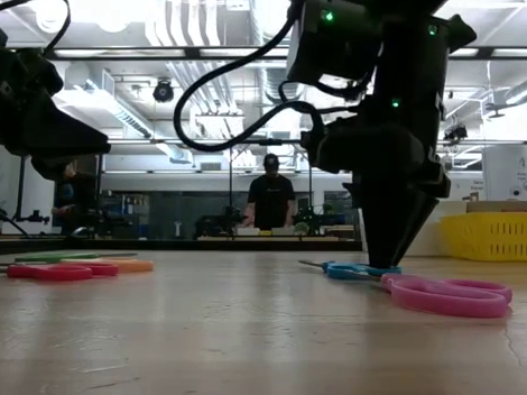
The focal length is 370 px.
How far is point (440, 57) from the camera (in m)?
0.285
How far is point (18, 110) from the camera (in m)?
0.363
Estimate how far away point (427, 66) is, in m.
0.281
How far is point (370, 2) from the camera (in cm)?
29.3
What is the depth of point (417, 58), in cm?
28.1
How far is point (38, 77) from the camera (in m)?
0.416
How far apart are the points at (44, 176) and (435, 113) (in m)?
0.459
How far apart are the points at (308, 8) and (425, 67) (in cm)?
10.0
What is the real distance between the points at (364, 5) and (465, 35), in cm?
8.6
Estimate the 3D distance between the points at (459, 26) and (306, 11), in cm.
13.1
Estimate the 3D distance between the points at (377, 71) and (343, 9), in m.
0.059
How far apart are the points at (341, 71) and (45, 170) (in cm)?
37.5
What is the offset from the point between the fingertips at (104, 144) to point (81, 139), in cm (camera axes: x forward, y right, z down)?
-2.1, -1.5, -0.2
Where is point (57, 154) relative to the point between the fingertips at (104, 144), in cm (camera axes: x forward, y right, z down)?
0.1, -5.4, 1.1
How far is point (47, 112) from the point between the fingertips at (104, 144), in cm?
6.3
